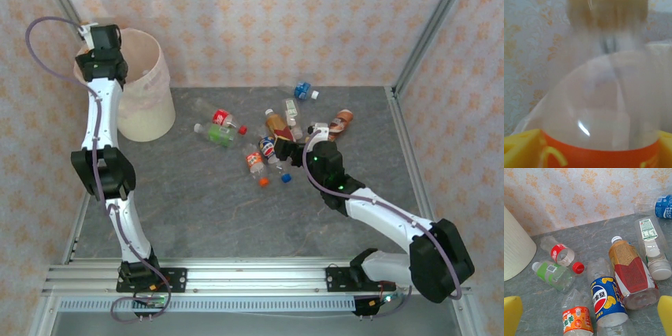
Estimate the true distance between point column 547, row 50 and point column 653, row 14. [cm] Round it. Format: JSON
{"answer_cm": 18}

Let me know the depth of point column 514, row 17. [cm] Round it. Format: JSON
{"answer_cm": 16}

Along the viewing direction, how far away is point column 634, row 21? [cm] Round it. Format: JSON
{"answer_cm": 25}

